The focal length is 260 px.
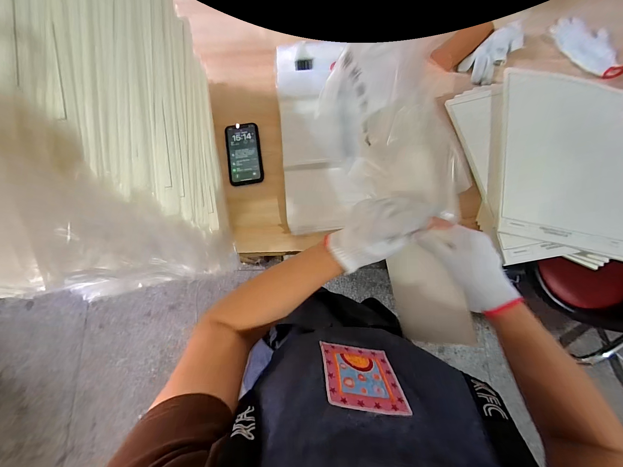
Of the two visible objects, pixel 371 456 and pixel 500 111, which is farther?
pixel 500 111

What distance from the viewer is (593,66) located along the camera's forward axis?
0.628 metres

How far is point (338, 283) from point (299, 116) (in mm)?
930

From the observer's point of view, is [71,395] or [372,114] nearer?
[372,114]

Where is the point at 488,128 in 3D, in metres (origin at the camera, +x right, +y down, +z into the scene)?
(0.370, -0.220, 0.552)

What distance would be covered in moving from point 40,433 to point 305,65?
197.5 cm

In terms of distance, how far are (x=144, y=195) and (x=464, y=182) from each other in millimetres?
390

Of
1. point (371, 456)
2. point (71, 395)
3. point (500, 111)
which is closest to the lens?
point (371, 456)

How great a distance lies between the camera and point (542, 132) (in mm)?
651

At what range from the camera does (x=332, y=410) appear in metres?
0.226

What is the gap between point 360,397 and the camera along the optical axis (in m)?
0.248

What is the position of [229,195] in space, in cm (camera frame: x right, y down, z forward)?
(-18.1, -8.4, 58.0)

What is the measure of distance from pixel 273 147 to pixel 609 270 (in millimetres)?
1106

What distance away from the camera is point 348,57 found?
42.8 cm

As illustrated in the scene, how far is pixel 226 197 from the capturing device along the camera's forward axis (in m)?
0.576

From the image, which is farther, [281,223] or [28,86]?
[281,223]

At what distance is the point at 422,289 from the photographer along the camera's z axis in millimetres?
417

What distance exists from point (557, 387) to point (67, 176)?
522 millimetres

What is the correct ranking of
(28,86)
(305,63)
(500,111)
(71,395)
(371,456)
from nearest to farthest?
(28,86)
(371,456)
(500,111)
(305,63)
(71,395)

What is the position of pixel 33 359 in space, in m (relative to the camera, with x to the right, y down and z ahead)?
(-1.364, 0.621, 1.297)

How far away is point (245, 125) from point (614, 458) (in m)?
0.763

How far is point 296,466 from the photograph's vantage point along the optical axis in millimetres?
178

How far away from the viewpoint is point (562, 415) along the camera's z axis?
1.040 ft
